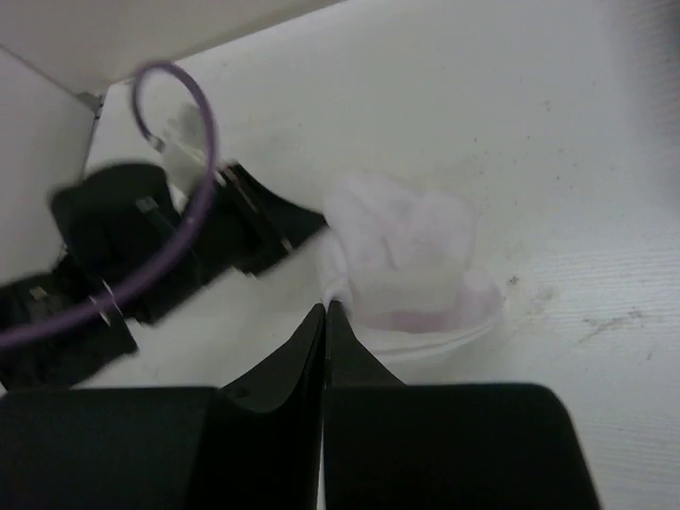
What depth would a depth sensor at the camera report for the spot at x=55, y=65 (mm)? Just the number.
778
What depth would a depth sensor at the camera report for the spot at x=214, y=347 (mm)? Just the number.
512
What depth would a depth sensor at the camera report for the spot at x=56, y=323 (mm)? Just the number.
244
